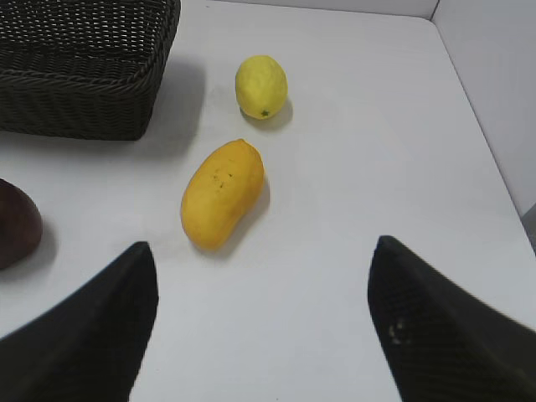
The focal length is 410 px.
If the gripper sweeps from the far left of the camera view to the far right, does it pass the apple near (18, 227) after or before passing its current position?
[a] after
[b] before
[b]
Laying a cloth over one half of the frame, right or left, which half leaves the apple near (18, 227) uncovered?
[a] left
[b] right
[b]
With 12 o'clock as straight ahead, which is closer to the direction of the basket near (84, 93) for a viewer in front of the camera looking back at it: 9 o'clock or 3 o'clock?
[a] 9 o'clock
[b] 3 o'clock
[b]
